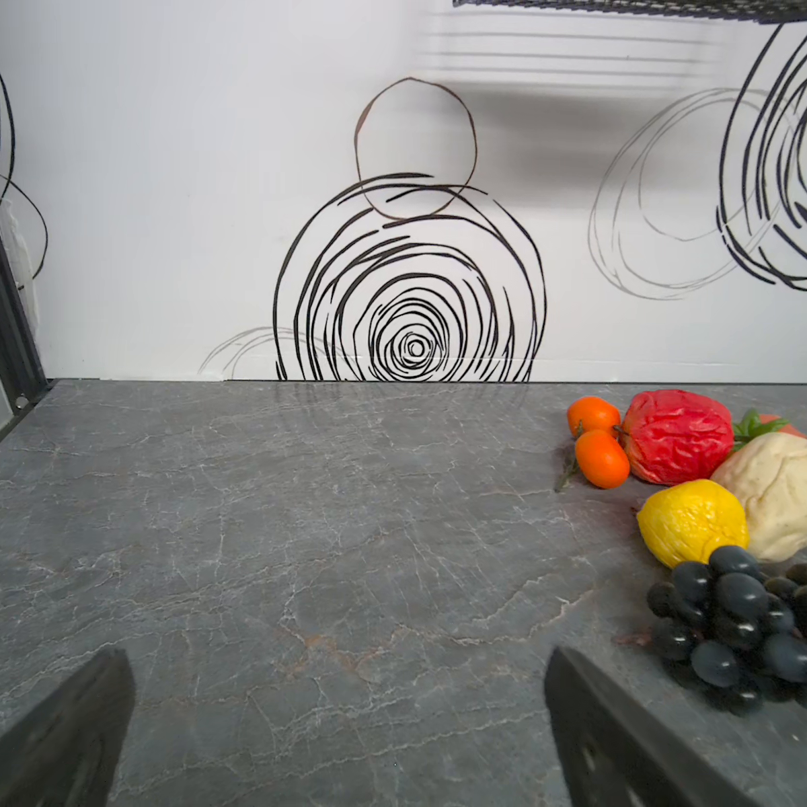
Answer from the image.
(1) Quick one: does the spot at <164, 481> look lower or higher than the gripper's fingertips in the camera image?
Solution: higher
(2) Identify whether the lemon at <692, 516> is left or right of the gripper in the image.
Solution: right
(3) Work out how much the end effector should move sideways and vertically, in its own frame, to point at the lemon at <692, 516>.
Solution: 8.3 inches to the right / 3.5 inches down
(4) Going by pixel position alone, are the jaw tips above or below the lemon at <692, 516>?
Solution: below
